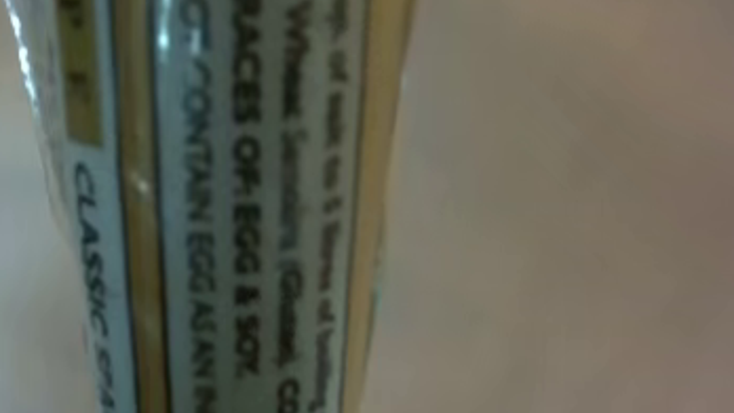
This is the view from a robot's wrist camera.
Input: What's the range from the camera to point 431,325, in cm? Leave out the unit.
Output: 39.3
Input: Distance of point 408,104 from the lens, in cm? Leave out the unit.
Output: 39.1
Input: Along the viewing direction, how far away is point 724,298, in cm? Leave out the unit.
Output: 46.9
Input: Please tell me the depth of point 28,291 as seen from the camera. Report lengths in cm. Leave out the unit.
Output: 31.1
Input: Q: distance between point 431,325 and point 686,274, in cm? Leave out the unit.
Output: 17.2
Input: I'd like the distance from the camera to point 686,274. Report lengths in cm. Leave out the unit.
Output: 45.9
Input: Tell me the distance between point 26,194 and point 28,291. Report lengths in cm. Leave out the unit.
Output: 4.7
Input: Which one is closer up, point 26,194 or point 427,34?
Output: point 26,194
